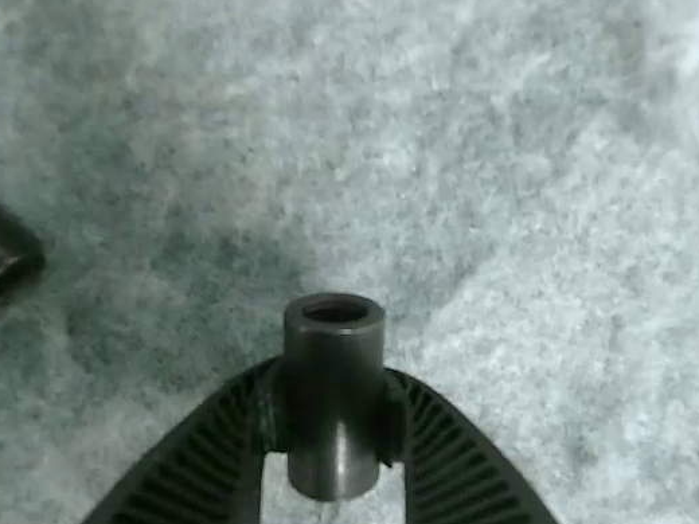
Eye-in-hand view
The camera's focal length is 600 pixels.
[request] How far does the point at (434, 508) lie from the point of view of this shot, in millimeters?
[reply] 87 mm.
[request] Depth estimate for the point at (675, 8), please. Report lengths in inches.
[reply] 5.4 in.
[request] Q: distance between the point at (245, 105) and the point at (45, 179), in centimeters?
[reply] 5.3 cm.
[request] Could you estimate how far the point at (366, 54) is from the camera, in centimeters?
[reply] 14.4 cm.
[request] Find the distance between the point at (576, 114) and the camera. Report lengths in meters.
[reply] 0.140 m.
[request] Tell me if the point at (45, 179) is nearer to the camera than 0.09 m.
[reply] No.
